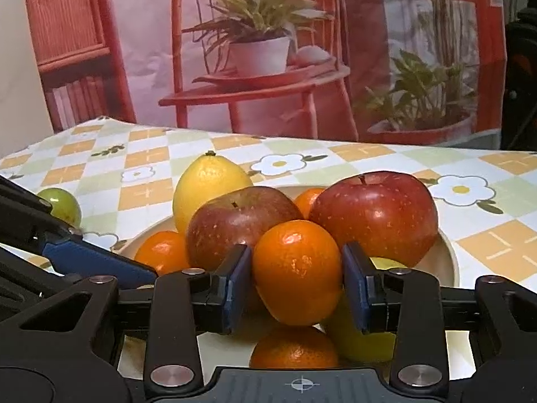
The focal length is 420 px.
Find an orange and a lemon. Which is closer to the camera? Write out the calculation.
Orange: at (295, 264), depth ~ 13.5 cm
Lemon: at (211, 175), depth ~ 24.9 cm
Comparison: 13.5 < 24.9
Answer: orange
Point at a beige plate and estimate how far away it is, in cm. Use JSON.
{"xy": [218, 348], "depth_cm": 18.7}
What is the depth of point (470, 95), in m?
1.12
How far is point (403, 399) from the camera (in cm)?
5.0
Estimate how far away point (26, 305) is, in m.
0.10
